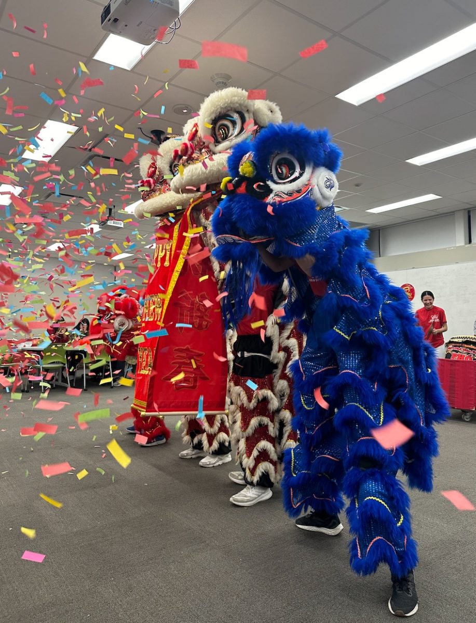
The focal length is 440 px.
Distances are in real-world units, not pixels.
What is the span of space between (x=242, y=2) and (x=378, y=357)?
2708mm

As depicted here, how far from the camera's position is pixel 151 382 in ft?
7.32

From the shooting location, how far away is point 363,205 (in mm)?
7848

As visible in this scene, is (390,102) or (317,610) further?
(390,102)

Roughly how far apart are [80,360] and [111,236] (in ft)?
13.2

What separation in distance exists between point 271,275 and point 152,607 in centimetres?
108

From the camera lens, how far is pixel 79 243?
10125mm

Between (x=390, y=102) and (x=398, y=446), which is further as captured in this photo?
(x=390, y=102)

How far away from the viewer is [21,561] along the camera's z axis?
1.55 meters

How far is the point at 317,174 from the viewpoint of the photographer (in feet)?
4.39

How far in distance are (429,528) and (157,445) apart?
192 cm

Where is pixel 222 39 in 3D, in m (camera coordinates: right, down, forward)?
(-0.11, -2.03, 3.31)

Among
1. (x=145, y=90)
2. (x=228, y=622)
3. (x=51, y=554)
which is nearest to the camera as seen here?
(x=228, y=622)

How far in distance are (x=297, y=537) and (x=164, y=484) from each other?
872 mm

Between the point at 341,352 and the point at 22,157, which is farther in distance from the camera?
the point at 22,157

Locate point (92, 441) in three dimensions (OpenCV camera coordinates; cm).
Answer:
(-108, 96, 329)

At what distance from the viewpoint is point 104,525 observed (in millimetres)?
1855

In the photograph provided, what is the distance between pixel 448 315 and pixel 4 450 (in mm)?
6263

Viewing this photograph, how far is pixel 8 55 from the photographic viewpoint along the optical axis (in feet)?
11.5

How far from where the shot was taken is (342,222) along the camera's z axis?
1.44 meters

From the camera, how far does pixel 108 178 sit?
6.17 meters

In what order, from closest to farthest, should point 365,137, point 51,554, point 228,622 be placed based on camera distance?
point 228,622
point 51,554
point 365,137

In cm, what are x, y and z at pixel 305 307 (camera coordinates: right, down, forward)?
(23, -2, 153)
